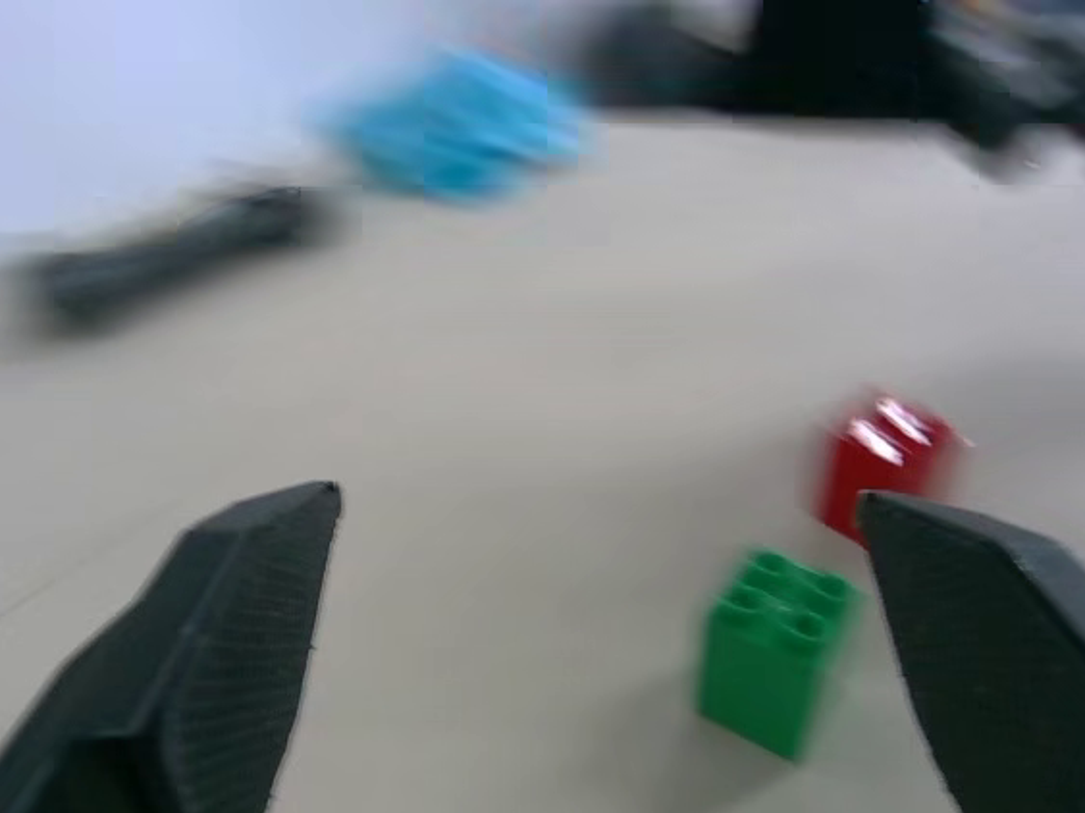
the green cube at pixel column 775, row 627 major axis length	4.8 cm
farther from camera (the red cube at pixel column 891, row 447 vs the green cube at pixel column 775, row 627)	the red cube
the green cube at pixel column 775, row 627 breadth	3.1 cm
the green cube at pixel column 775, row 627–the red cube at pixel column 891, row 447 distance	9.9 cm
